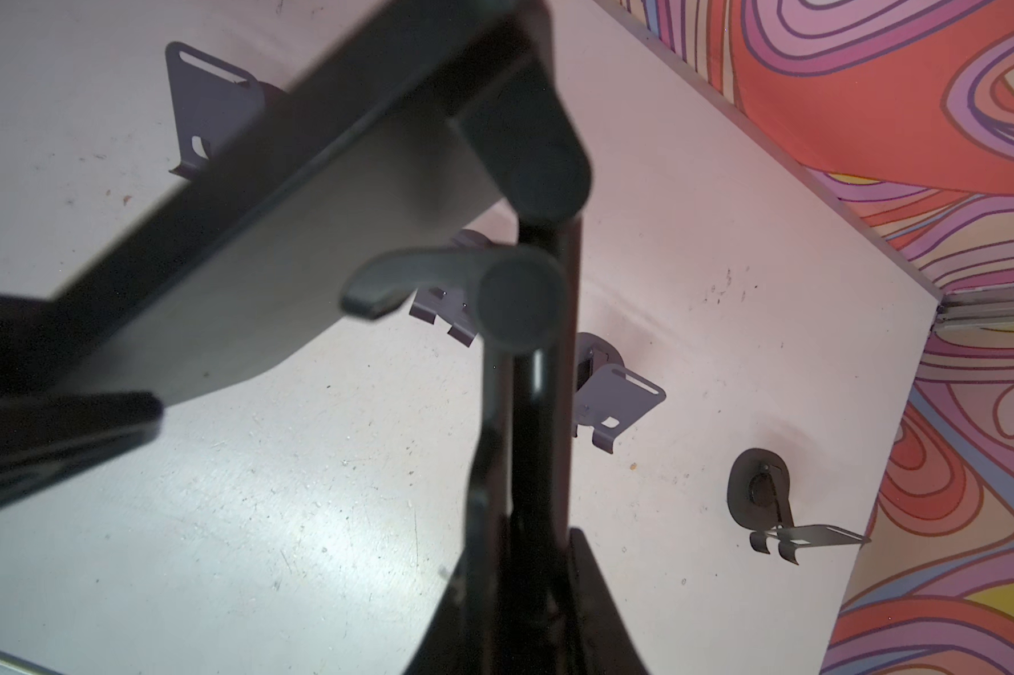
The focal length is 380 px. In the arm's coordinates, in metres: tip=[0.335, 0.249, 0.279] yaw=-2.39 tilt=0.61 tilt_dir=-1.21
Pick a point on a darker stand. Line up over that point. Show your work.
Darker stand: pixel (763, 488)
Spot straight below the gripper: (531, 551)
Offset right in the picture ≈ 0.334 m
Offset up in the picture ≈ -0.074 m (as if seen from straight overhead; perspective puts the point's pixel above the landing spot)
Picture right, in the arm's axes = (cos(yaw), sin(yaw)) = (cos(-2.39), sin(-2.39)) = (-0.731, -0.683)
Picture up, in the arm's axes = (-sin(yaw), cos(yaw)) = (0.683, -0.731)
Move = offset right · picture right + offset up · picture up = 0.334 · (-0.731, -0.683) + (-0.074) · (0.683, -0.731) = (-0.295, -0.174) m
Target = tip + move = (0.335, 0.249) + (-0.295, -0.174) = (0.040, 0.075) m
Distance to move = √((-0.295)² + (-0.174)²) = 0.342 m
Lined up already (within 0.02 m)? 0.342 ≥ 0.02, so no
